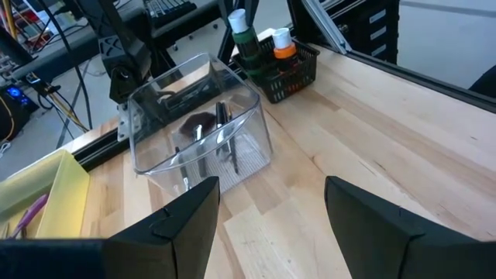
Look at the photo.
Query: lateral delta fingertips to the white cap seen at [281, 36]
Result: I'd say 3.6 centimetres right.
Query: how far is the white cap seen at [281, 36] in front of gripper along the direction its pointing
Result: 31.2 centimetres ahead.
Query: Vertical misalignment, gripper frame, to the white cap seen at [281, 36]: how much and which way?
Result: Go 7.6 centimetres up.
